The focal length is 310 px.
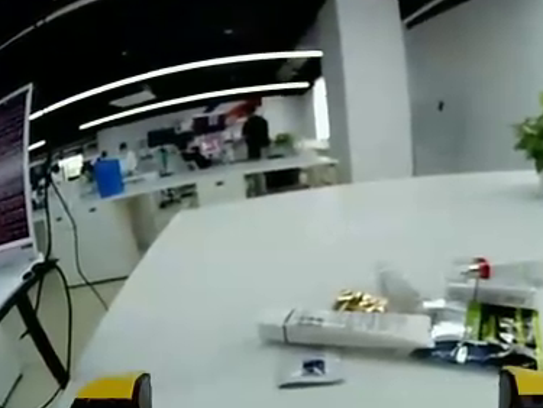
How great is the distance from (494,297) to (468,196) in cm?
68.9

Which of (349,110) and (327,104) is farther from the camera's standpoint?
(327,104)

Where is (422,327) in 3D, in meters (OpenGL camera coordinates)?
(0.151, -0.123, -0.265)

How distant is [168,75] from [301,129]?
2.693 m

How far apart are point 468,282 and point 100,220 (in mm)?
2634

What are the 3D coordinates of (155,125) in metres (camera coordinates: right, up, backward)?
(-2.271, 1.567, -5.571)

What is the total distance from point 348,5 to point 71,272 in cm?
349.8

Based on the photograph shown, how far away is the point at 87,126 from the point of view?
5260 millimetres

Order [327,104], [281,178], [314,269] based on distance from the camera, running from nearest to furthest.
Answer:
[314,269]
[327,104]
[281,178]

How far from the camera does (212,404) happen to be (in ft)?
0.765

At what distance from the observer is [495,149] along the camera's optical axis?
228.5 cm

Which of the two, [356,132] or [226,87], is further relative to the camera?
[226,87]

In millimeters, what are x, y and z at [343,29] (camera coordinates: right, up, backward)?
(599, 1651, -2487)

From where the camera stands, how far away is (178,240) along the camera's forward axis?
77.8 centimetres

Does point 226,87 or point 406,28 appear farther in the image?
point 226,87

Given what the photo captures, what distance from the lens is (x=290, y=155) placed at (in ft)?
11.778

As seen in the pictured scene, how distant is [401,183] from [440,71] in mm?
2543

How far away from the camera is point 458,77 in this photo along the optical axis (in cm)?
259.6

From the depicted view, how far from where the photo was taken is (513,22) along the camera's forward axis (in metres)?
1.740

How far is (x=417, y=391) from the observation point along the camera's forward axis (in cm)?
20.4

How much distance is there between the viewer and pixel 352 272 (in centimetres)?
45.4

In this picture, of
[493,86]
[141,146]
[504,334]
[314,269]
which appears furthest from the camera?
[141,146]

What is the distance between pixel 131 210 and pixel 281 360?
2.772m
